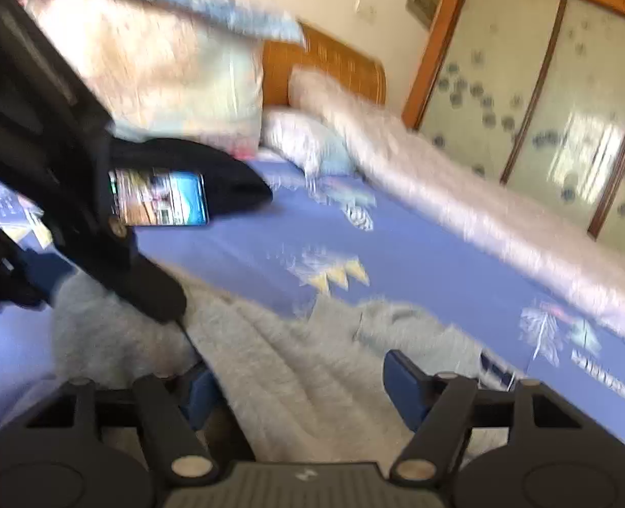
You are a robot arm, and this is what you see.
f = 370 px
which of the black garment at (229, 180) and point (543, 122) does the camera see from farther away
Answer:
Point (543, 122) is further away.
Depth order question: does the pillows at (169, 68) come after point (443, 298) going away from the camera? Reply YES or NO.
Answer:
YES
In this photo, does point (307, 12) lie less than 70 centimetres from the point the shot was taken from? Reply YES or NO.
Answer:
NO
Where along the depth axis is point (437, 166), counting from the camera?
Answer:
Roughly 1.37 metres.
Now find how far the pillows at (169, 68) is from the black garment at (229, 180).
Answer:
0.30 metres
